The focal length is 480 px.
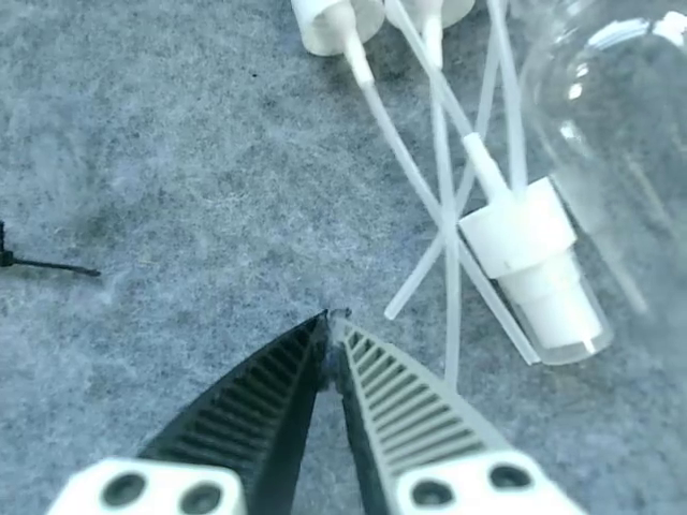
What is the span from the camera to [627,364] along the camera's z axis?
120 millimetres

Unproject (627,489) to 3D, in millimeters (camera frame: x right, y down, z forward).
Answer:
(70, 57, 119)

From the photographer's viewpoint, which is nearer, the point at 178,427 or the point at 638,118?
the point at 178,427

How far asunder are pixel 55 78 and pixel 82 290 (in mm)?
66

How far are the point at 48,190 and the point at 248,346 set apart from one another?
0.080 m

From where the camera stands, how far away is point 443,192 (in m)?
0.130

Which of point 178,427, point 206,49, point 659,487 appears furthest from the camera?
point 206,49

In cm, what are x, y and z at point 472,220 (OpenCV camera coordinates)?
(3.2, -0.9, 11.8)

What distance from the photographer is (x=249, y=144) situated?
5.48 inches

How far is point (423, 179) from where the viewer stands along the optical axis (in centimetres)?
13.1

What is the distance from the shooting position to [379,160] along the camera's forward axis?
5.23 inches

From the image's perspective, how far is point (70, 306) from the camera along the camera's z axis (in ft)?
0.483

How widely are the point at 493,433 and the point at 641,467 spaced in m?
0.060

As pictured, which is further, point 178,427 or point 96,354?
point 96,354

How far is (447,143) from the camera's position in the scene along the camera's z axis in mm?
130

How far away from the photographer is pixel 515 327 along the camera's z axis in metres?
0.124

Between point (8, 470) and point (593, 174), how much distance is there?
0.190 meters
